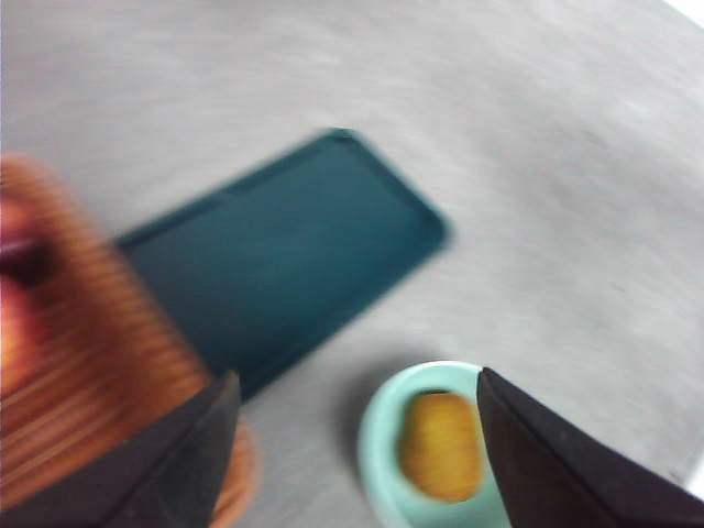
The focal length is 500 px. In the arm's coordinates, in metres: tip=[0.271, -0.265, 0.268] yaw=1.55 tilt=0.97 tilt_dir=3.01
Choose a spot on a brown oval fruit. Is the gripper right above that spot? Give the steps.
Brown oval fruit: at (441, 439)
Spot straight below the gripper: (305, 524)
Error right in the image: about 0.082 m
Error up in the image: about 0.045 m
Image right, in the arm's axes = (cos(yaw), sin(yaw)) = (cos(1.55), sin(1.55)) = (0.021, 1.000)
Image up, in the arm's axes = (-sin(yaw), cos(yaw)) = (-1.000, 0.021)
Move = error right * image right + error up * image up = 0.082 * (0.021, 1.000) + 0.045 * (-1.000, 0.021) = (-0.043, 0.083) m
New position = tip + move = (0.271, -0.265) + (-0.043, 0.083) = (0.228, -0.182) m
Distance to move = sqrt((-0.043)^2 + 0.083^2) = 0.093 m
Lined up (within 0.02 m)? 0.093 >= 0.02, so no
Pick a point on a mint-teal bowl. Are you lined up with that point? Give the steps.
Mint-teal bowl: at (402, 506)
Spot straight below the gripper: (305, 524)
Error right in the image: about 0.065 m
Error up in the image: about 0.012 m
Image right, in the arm's axes = (cos(yaw), sin(yaw)) = (cos(1.55), sin(1.55)) = (0.021, 1.000)
Image up, in the arm's axes = (-sin(yaw), cos(yaw)) = (-1.000, 0.021)
Move = error right * image right + error up * image up = 0.065 * (0.021, 1.000) + 0.012 * (-1.000, 0.021) = (-0.011, 0.065) m
New position = tip + move = (0.271, -0.265) + (-0.011, 0.065) = (0.260, -0.200) m
Distance to move = sqrt((-0.011)^2 + 0.065^2) = 0.066 m
Lined up (within 0.02 m)? 0.066 >= 0.02, so no
